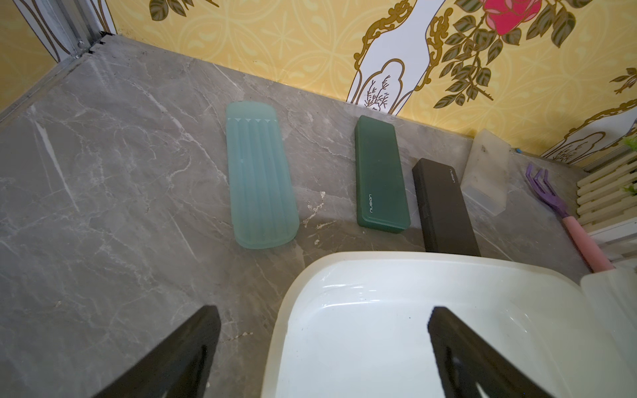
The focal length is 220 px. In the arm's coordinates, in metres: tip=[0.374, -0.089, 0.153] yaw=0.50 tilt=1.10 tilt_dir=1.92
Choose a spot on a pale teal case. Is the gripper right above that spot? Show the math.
Pale teal case: at (262, 179)
Spot straight below the gripper: (280, 340)
Gap right in the image: about -0.040 m
Gap up in the image: about 0.172 m
Image right, in the arm's axes = (cos(yaw), sin(yaw)) = (cos(0.50), sin(0.50)) = (0.878, 0.479)
Image up, in the arm's axes = (-sin(yaw), cos(yaw)) = (-0.479, 0.878)
Move = gap right * image right + gap up * image up = -0.040 * (0.878, 0.479) + 0.172 * (-0.479, 0.878) = (-0.118, 0.132) m
Goal = tip + move = (0.374, -0.089) + (-0.118, 0.132) = (0.256, 0.043) m
Distance to move = sqrt((-0.118)^2 + 0.132^2) = 0.177 m
Lined up (within 0.02 m)? 0.177 >= 0.02, so no
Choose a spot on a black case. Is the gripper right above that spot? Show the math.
Black case: at (444, 210)
Spot straight below the gripper: (280, 340)
Gap right in the image: about 0.226 m
Gap up in the image: about 0.155 m
Image right, in the arm's axes = (cos(yaw), sin(yaw)) = (cos(0.50), sin(0.50)) = (0.878, 0.479)
Image up, in the arm's axes = (-sin(yaw), cos(yaw)) = (-0.479, 0.878)
Move = gap right * image right + gap up * image up = 0.226 * (0.878, 0.479) + 0.155 * (-0.479, 0.878) = (0.124, 0.244) m
Goal = tip + move = (0.374, -0.089) + (0.124, 0.244) = (0.498, 0.155) m
Distance to move = sqrt(0.124^2 + 0.244^2) = 0.274 m
Lined up (within 0.02 m)? 0.274 >= 0.02, so no
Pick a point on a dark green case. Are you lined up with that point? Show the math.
Dark green case: at (381, 176)
Spot straight below the gripper: (280, 340)
Gap right in the image: about 0.129 m
Gap up in the image: about 0.196 m
Image right, in the arm's axes = (cos(yaw), sin(yaw)) = (cos(0.50), sin(0.50)) = (0.878, 0.479)
Image up, in the arm's axes = (-sin(yaw), cos(yaw)) = (-0.479, 0.878)
Move = gap right * image right + gap up * image up = 0.129 * (0.878, 0.479) + 0.196 * (-0.479, 0.878) = (0.019, 0.234) m
Goal = tip + move = (0.374, -0.089) + (0.019, 0.234) = (0.393, 0.145) m
Distance to move = sqrt(0.019^2 + 0.234^2) = 0.235 m
Lined up (within 0.02 m)? 0.235 >= 0.02, so no
